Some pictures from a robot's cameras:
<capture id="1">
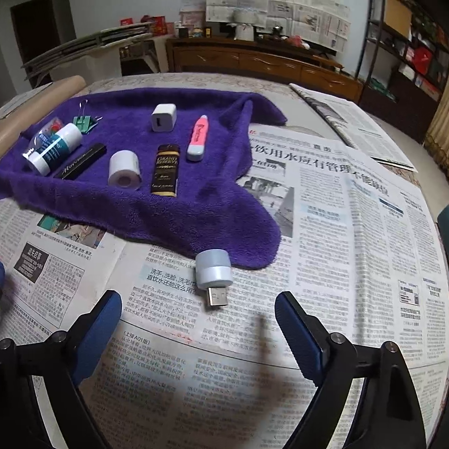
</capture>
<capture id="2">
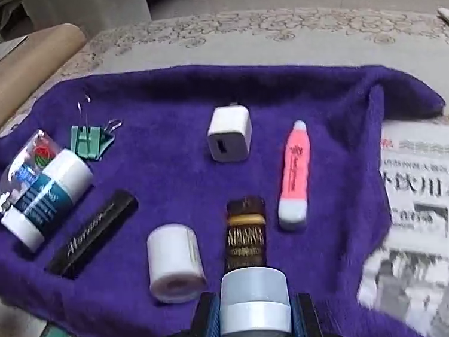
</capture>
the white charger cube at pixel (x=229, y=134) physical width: 29 mm.
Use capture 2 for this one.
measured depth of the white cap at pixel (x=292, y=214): 204 mm.
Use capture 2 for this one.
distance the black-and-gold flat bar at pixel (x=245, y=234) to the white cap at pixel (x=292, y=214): 28 mm.
